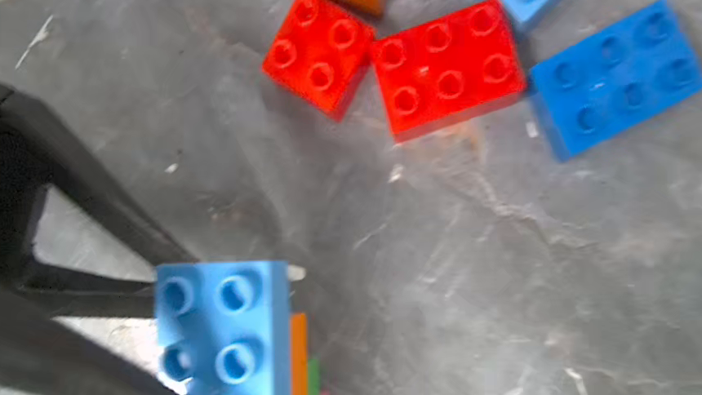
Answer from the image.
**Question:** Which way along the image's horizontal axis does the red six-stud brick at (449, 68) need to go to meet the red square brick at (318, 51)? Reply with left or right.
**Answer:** left

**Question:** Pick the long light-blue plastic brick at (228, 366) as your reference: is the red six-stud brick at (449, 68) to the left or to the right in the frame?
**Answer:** right

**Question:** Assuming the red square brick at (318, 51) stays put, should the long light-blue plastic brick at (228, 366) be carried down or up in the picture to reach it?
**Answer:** up

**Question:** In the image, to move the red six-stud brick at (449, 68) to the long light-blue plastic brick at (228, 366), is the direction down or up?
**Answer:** down

